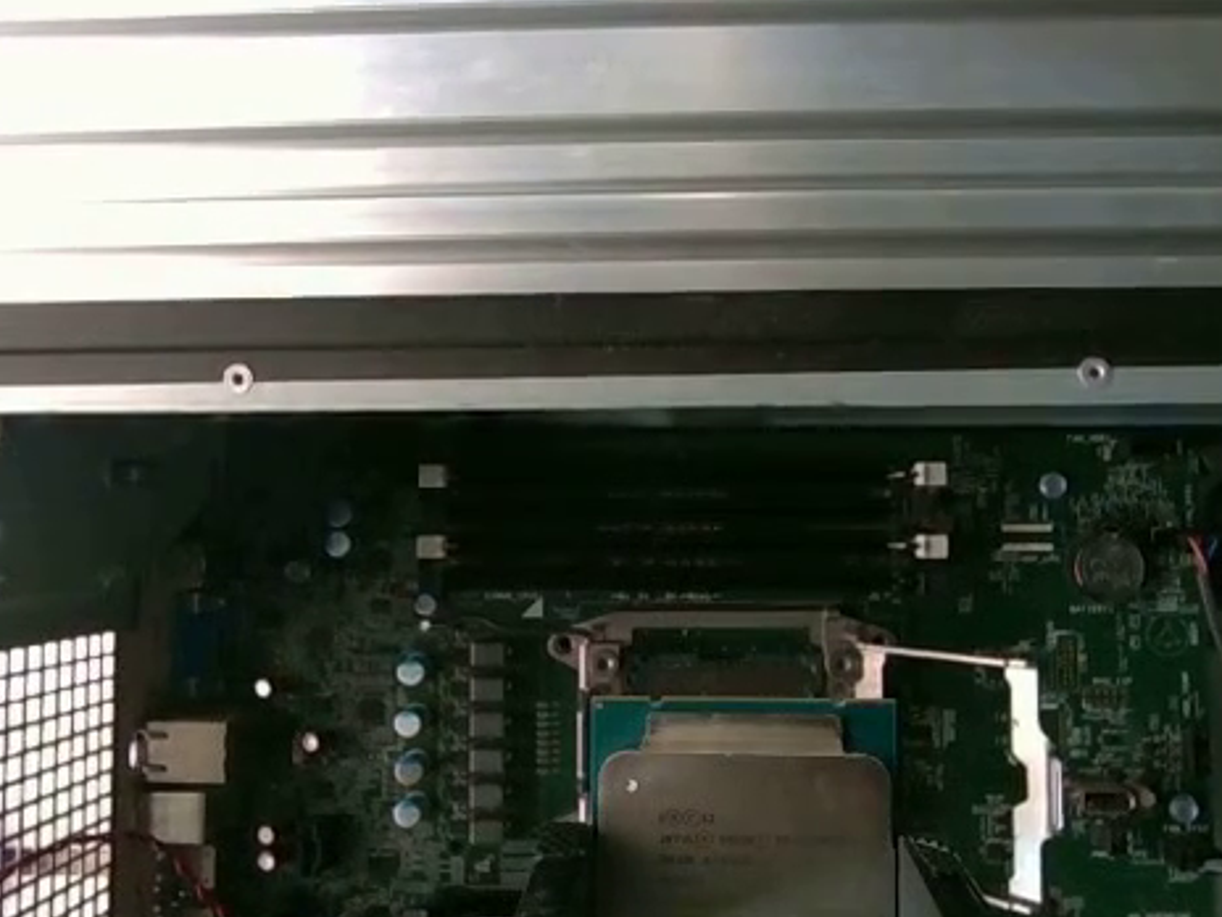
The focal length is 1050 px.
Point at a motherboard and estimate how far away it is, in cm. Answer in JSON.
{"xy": [417, 617], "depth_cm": 31.3}
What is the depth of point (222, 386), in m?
0.17
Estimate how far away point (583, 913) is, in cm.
13.2
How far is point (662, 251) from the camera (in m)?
0.34
